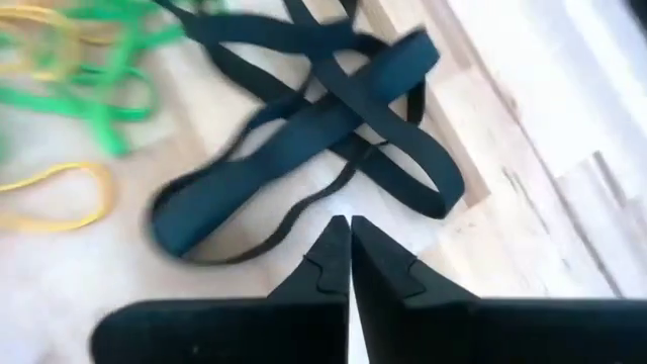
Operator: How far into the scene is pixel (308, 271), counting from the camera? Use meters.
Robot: 0.069 m.
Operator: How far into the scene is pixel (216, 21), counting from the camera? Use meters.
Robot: 0.151 m.
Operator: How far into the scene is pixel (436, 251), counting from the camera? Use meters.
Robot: 0.169 m.
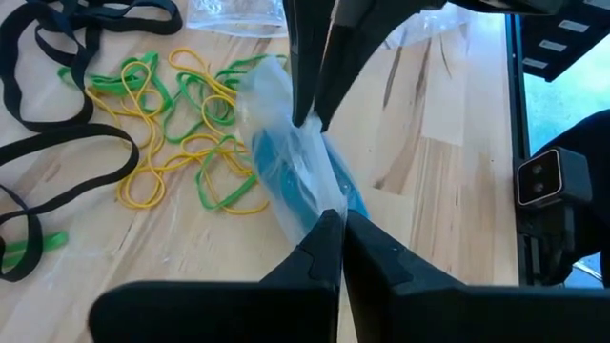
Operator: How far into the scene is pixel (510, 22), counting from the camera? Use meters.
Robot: 0.414 m.
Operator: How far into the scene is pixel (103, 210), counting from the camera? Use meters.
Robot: 0.244 m.
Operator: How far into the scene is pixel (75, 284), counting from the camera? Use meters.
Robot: 0.218 m.
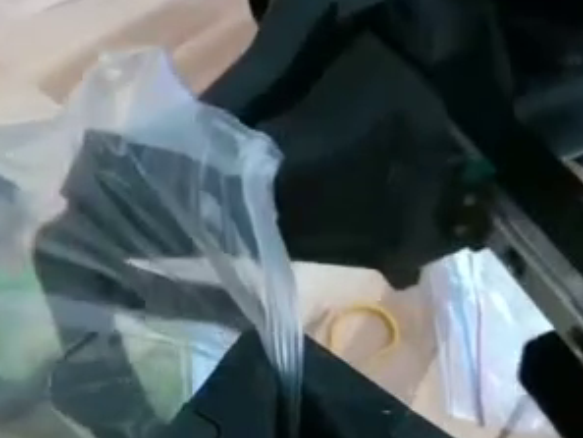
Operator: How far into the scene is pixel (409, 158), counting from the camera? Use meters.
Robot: 0.139 m.
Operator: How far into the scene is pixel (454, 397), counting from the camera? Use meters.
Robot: 0.363 m.
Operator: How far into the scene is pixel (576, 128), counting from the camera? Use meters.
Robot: 0.151 m.
